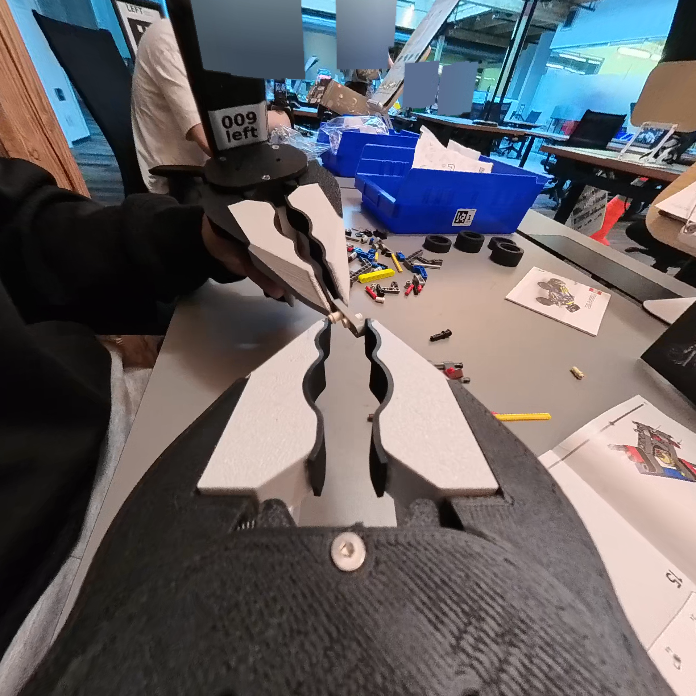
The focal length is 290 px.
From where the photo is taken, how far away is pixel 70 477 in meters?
0.173

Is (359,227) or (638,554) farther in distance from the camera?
(359,227)

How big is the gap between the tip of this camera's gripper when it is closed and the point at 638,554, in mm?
204

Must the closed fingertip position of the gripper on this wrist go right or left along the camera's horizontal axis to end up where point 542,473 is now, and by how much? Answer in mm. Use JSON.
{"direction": "right", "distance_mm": 44}

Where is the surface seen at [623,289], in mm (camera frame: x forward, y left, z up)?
(438, -414, 88)

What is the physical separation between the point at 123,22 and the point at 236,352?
1.897m

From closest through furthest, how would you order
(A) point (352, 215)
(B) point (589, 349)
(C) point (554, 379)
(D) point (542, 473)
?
(D) point (542, 473)
(C) point (554, 379)
(B) point (589, 349)
(A) point (352, 215)

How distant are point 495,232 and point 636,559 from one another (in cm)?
55.1

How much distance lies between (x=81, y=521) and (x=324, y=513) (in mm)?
154

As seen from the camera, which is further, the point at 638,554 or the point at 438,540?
the point at 638,554

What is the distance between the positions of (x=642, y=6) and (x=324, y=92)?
6161 mm

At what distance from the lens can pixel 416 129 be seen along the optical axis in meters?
3.489

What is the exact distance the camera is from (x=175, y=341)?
253mm

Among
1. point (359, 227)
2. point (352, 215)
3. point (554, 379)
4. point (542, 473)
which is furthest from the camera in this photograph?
point (352, 215)

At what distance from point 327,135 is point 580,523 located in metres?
0.975

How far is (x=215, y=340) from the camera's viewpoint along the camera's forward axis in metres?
0.259

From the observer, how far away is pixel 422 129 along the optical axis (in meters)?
0.607

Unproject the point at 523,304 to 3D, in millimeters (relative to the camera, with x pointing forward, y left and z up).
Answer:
(367, -221, 55)

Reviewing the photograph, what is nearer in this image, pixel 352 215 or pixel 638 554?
pixel 638 554

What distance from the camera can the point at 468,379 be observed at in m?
0.233

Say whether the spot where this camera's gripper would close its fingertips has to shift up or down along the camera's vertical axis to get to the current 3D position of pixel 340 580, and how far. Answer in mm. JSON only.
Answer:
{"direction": "down", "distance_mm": 51}

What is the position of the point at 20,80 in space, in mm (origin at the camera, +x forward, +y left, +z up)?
(526, 590, 482)

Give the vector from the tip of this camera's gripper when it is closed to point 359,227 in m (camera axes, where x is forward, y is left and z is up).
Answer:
(0.366, -0.020, 0.200)

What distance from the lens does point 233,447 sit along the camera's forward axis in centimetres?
7.2

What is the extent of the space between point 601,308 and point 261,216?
1.398 ft

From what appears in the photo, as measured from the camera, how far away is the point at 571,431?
0.740ft

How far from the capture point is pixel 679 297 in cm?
43.6
